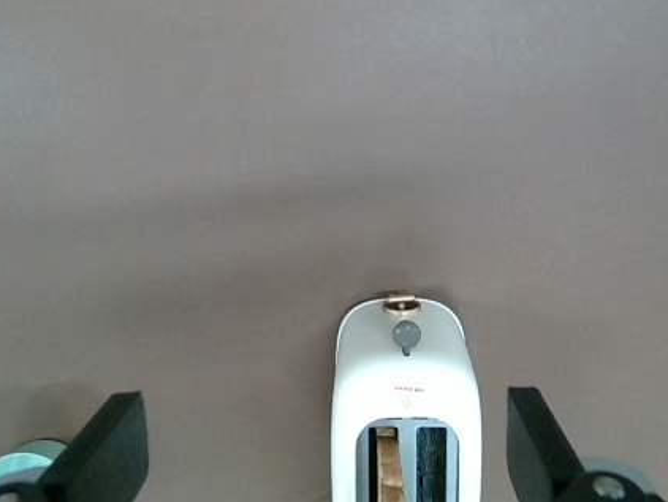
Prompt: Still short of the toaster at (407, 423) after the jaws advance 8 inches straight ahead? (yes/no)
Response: Yes

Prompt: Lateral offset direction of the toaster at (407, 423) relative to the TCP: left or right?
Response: right

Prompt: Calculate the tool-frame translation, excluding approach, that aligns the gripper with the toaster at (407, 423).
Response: 2.0 inches right and 8.3 inches down

